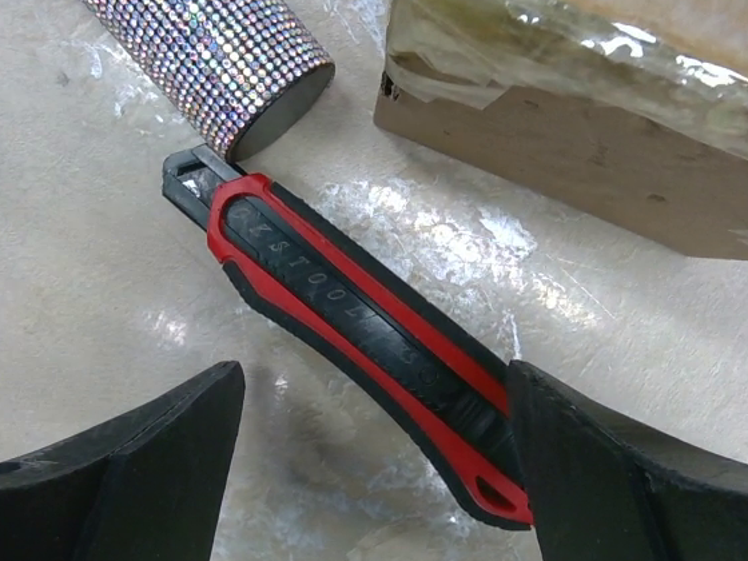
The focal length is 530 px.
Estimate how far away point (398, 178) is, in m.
0.16
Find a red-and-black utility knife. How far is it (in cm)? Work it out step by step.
Pixel: (291, 263)
Edges: (330, 361), (404, 283)
Span in the image = √((404 − 330)² + (361 − 283)²) = 108 px
True span ≈ 3.1 cm
Distance from the camera = focal length × true span ÷ span in the image = 530 × 3.1 ÷ 108 = 15.2 cm
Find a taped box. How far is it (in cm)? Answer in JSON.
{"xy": [588, 108], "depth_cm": 8.3}
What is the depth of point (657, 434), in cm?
9.3
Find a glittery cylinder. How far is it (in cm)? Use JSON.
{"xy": [226, 50], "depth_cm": 11.9}
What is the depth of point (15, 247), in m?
0.16
